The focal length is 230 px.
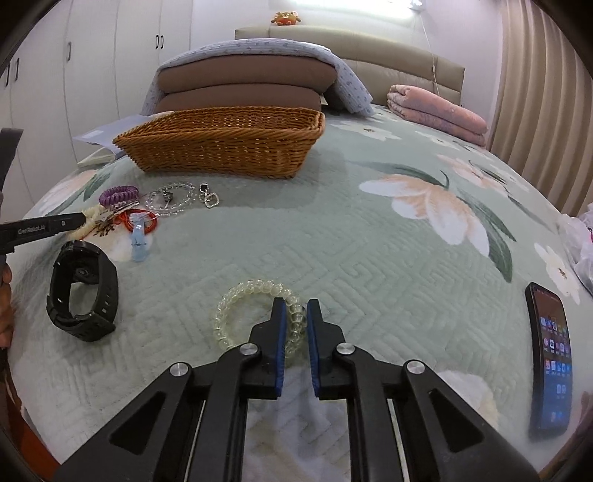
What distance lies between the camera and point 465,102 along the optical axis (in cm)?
123.8

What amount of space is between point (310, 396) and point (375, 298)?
0.241 feet

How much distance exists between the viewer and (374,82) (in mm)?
1288

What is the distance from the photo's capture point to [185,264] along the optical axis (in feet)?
0.490

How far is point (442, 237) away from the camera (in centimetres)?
19.4

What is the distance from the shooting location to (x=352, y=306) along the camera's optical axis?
5.23 inches

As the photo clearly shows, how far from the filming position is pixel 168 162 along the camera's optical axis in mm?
251

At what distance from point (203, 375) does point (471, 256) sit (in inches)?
9.21

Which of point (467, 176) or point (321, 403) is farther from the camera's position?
point (467, 176)

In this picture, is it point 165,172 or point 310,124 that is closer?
point 165,172

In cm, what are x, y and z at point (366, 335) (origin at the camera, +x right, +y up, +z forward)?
(4.0, -5.0, 11.8)

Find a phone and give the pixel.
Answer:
[550, 356]

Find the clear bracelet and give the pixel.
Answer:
(256, 315)

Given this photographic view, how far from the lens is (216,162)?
0.246m

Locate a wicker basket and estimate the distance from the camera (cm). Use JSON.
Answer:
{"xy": [222, 148], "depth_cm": 22.3}

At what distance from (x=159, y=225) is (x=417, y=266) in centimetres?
22.4

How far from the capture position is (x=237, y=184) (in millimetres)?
240

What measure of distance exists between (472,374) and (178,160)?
356 mm

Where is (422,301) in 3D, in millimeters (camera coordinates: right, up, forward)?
(87, -37, 136)

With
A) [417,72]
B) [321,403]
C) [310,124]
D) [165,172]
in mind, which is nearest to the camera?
[321,403]
